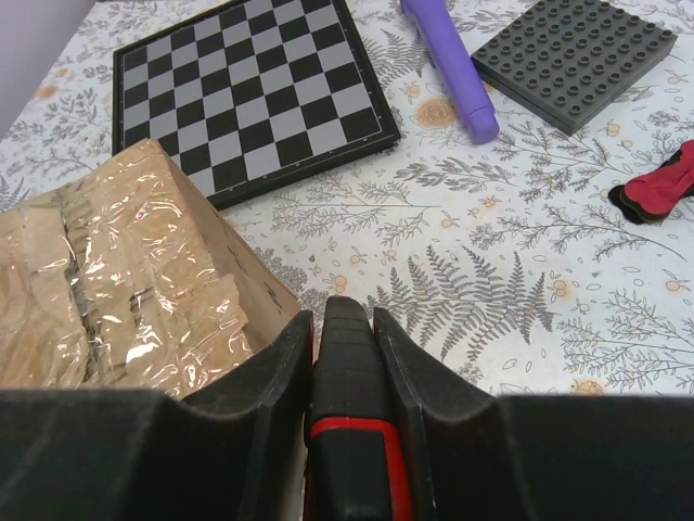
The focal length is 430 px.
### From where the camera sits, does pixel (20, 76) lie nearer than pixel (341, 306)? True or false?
False

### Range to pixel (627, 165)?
Around 36.2 centimetres

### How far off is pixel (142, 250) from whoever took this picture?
Around 17.1 centimetres

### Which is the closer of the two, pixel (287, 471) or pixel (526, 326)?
Pixel (287, 471)

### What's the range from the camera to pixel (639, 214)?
Around 33.7 centimetres

